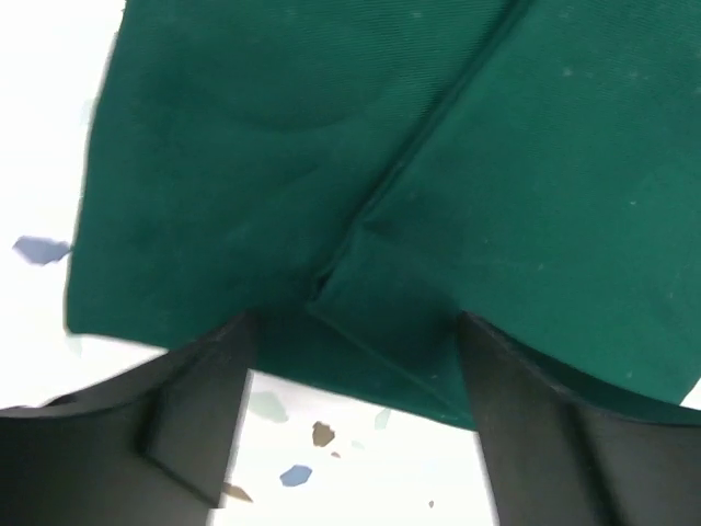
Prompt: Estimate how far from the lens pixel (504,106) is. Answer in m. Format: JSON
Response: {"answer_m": 0.142}

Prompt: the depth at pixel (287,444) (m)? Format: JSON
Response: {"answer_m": 0.197}

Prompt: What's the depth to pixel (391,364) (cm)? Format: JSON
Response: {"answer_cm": 17.5}

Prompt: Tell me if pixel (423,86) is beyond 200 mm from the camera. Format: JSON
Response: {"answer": false}

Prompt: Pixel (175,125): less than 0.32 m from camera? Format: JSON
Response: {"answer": true}

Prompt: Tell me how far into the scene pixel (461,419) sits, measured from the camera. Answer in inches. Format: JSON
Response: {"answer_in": 7.7}

